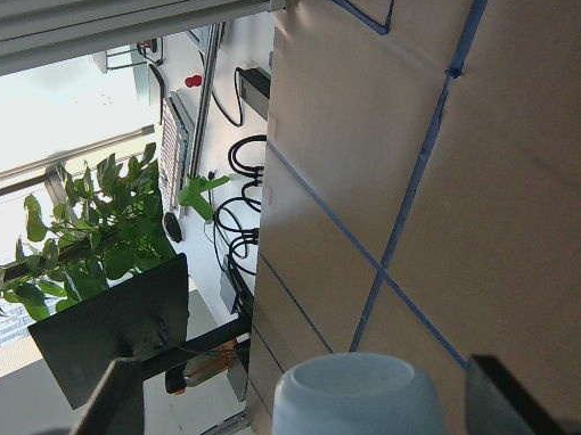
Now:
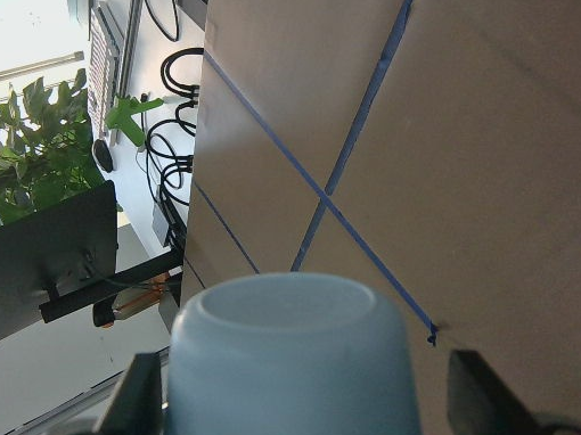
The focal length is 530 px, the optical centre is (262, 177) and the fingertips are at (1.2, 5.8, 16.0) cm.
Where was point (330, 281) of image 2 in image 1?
[384, 360]
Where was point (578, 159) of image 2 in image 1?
out of view
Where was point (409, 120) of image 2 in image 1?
[450, 204]
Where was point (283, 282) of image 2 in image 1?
[350, 361]
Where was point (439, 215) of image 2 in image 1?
[482, 288]
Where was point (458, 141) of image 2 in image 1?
[493, 223]
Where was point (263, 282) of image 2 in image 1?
[336, 360]
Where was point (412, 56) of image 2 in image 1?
[448, 151]
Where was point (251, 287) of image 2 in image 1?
[327, 364]
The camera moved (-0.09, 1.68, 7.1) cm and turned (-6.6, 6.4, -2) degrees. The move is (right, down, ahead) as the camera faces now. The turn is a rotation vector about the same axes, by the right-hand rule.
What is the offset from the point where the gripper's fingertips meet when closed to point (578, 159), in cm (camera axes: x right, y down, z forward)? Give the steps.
Match in image 1: out of view, so can't triangulate
Depth ≈ 29.2 cm
Right of the camera = (x − centre x) × depth ÷ focal length = (578 − 262) × 29.2 ÷ 530 = 17.4 cm
Down from the camera = (y − centre y) × depth ÷ focal length = (159 − 177) × 29.2 ÷ 530 = -1.0 cm
Offset = (right, down, depth) − fingertips = (17.4, -1.0, 29.2) − (1.2, 5.8, 16.0) = (16.2, -6.8, 13.2) cm
Between the fingers? no
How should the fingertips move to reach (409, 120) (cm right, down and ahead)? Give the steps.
Match in image 1: (450, 204)
Lens distortion: small
With the camera's turn undone = (450, 204) rotated by (6.6, -6.4, 2) degrees = (386, 148)
Disparity in y = 148 − 120 = 28 px
Pixels from centre = 148 − 177 = -29 px
Depth = (focal length × move down − pixels from centre × move ahead) ÷ disparity = (530 × 1.68 − (-29) × 7.1) ÷ 28 = (890.4 − (-205.9)) ÷ 28 = 1096.3 ÷ 28 = 39.2 cm
Right of the camera = (x − centre x) × depth ÷ focal length = (409 − 262) × 39.2 ÷ 530 = 10.9 cm
Down from the camera = (y − centre y) × depth ÷ focal length = (120 − 177) × 39.2 ÷ 530 = -4.2 cm
Offset = (right, down, depth) − fingertips = (10.9, -4.2, 39.2) − (1.2, 5.8, 16.0) = (9.7, -10.0, 23.2) cm
Between the fingers? no
